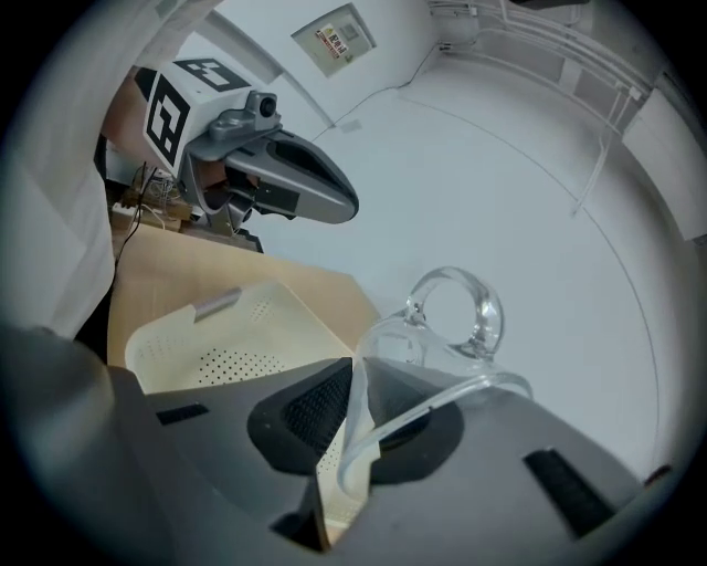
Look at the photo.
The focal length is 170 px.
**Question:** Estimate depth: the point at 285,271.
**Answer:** 0.563 metres

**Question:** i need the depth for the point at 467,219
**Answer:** 0.783 metres

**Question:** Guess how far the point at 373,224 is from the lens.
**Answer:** 1.046 metres

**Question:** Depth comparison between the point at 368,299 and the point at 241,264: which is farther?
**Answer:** the point at 368,299

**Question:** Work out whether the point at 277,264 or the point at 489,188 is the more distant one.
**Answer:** the point at 489,188

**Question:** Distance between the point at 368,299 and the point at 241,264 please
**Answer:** 0.744 metres

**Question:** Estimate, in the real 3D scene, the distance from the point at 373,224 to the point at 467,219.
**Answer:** 0.562 metres

